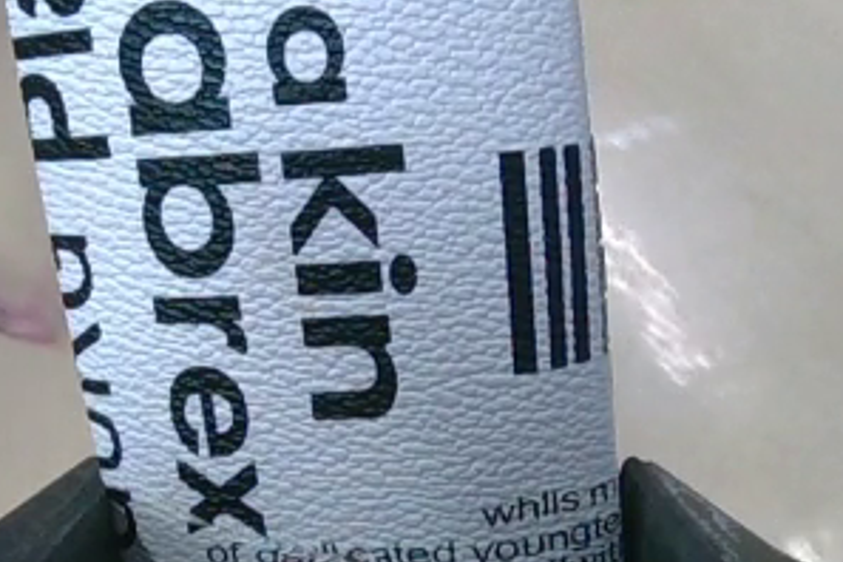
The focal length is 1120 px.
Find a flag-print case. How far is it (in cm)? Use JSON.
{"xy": [342, 305], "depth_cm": 11.4}
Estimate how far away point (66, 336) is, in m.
0.463
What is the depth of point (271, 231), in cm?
11.2
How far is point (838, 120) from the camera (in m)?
0.373
